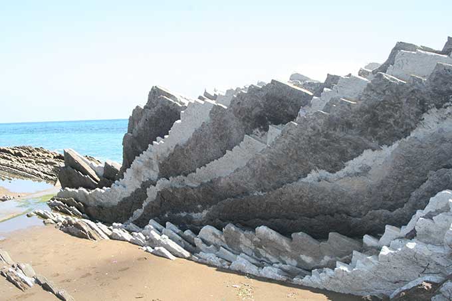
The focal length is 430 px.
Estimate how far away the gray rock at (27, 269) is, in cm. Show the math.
Edges: (21, 262), (34, 277)
Physical span ≈ 36.6 cm
Span in the image = sqrt((34 - 21)^2 + (277 - 262)^2) = 20 px
Depth = focal length * physical span / span in the image = 430 * 36.6 / 20 = 786.9 cm
